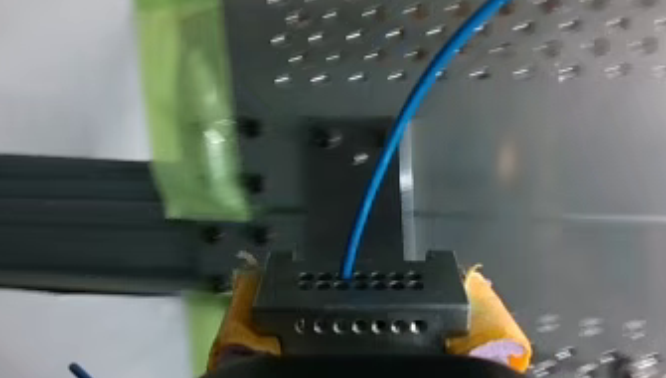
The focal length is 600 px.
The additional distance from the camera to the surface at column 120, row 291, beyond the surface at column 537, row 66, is 91 mm.
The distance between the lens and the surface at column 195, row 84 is 325 mm.
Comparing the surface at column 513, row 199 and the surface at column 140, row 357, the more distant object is the surface at column 140, row 357.
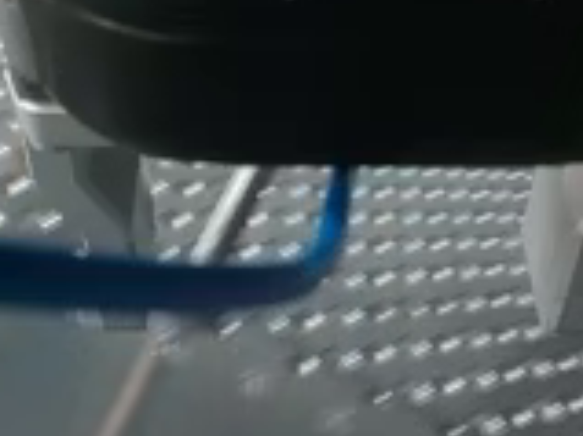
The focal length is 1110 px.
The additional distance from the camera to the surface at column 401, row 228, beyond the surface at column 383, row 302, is 50 mm.
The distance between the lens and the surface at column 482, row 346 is 310 mm.
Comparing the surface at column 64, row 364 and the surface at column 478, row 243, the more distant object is the surface at column 478, row 243.
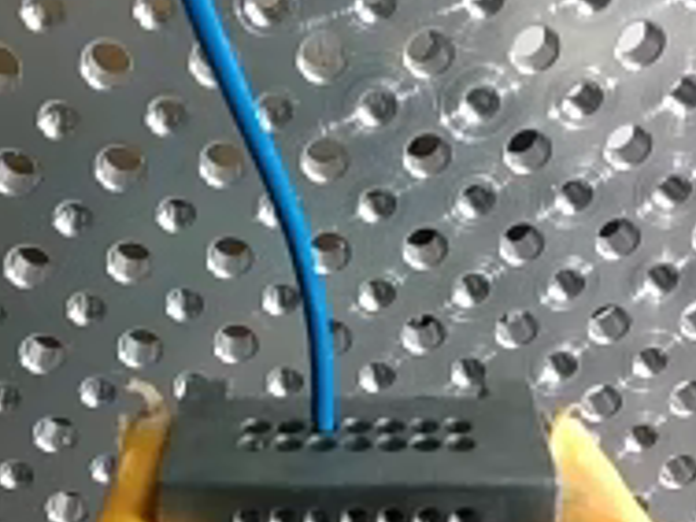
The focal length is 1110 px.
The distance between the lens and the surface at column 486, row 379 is 245 mm.
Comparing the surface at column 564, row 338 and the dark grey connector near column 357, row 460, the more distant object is the surface at column 564, row 338.
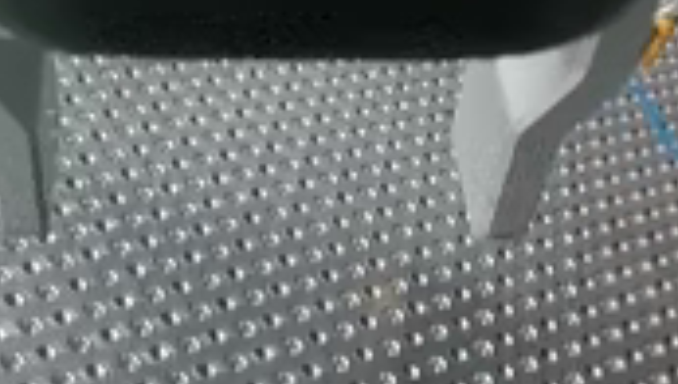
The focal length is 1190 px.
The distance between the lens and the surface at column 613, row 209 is 649 mm.
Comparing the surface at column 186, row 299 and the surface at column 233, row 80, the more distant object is the surface at column 233, row 80.
